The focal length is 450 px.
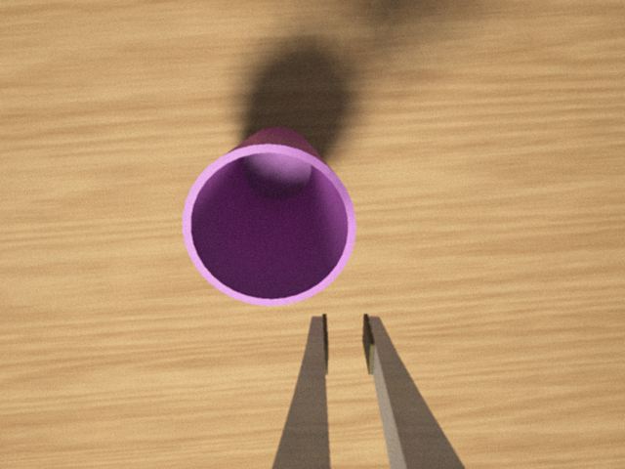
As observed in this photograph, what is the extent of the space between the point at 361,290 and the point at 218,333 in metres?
0.10

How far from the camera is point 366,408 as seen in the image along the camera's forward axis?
34.7 centimetres

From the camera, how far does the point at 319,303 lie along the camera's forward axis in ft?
1.02

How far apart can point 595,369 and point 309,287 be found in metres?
0.28

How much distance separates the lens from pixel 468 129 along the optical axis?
10.64 inches

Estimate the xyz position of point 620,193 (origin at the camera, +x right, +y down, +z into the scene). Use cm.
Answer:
(19.9, -2.6, 29.0)

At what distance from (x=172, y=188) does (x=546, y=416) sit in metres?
0.33

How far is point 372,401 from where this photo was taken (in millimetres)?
345

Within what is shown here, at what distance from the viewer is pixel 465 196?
286mm

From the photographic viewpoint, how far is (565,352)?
1.101 ft

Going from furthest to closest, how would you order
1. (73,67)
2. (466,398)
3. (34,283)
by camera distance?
(466,398) → (34,283) → (73,67)

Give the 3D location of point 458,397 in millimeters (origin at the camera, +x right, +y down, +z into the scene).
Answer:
(113, 125, 347)

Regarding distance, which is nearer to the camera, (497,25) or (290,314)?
(497,25)

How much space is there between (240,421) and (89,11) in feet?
0.95

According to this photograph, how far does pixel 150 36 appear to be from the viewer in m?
0.24

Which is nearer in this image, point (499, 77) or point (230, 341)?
point (499, 77)

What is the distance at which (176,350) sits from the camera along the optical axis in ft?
1.05
